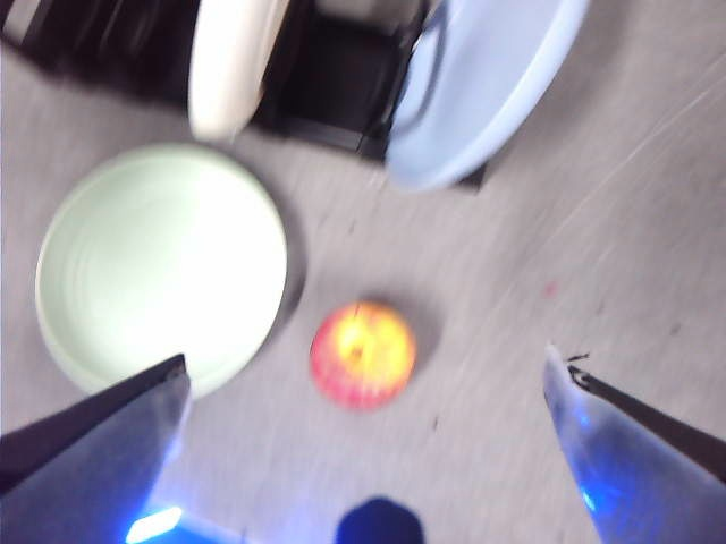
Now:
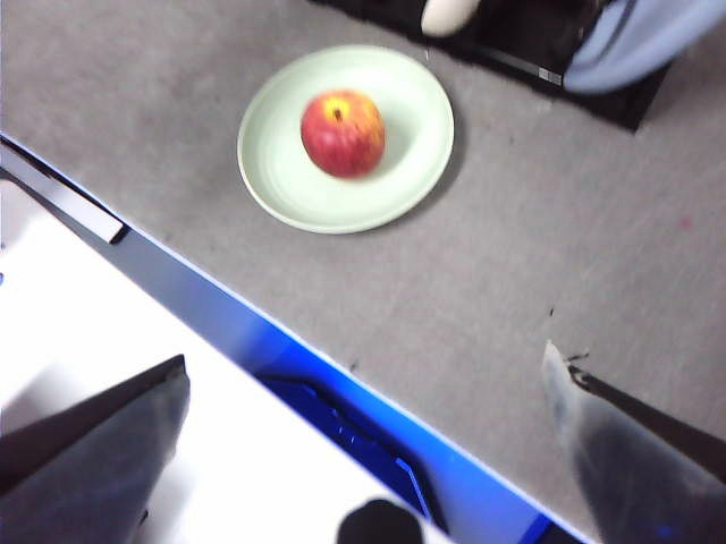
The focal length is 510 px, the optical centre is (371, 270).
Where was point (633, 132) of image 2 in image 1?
[477, 190]
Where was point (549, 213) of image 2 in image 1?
[410, 309]
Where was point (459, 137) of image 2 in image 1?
[294, 235]
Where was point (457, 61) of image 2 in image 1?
[268, 139]
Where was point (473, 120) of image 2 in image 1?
[306, 210]
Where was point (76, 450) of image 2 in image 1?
on the gripper
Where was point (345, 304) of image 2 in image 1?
[217, 471]
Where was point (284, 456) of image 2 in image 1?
out of view
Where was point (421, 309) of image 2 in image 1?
[300, 456]
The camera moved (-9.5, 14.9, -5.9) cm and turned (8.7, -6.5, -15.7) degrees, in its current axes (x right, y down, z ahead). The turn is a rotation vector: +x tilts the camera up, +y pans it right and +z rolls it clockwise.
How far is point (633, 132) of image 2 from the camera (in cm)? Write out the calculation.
Match in image 1: (477, 190)
Lens distortion: small
With the camera's turn undone = (477, 190) rotated by (-8.7, 6.5, 15.7) degrees = (545, 306)
Disparity in y = 306 - 132 = 174 px
Pixels from centre = 306 - 270 = 36 px
Depth = (focal length × move down - pixels from centre × move ahead) / disparity = (510 × 14.9 - 36 × (-5.9)) / 174 = (7599 - (-212.4)) / 174 = 7811.4 / 174 = 44.9 cm
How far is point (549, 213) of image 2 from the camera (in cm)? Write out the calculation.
Match in image 1: (410, 309)
Lens distortion: small
With the camera's turn undone = (410, 309) rotated by (-8.7, 6.5, 15.7) degrees = (447, 406)
Disparity in y = 406 - 213 = 193 px
Pixels from centre = 406 - 270 = 136 px
Depth = (focal length × move down - pixels from centre × move ahead) / disparity = (510 × 14.9 - 136 × (-5.9)) / 193 = (7599 - (-802.4)) / 193 = 8401.4 / 193 = 43.5 cm
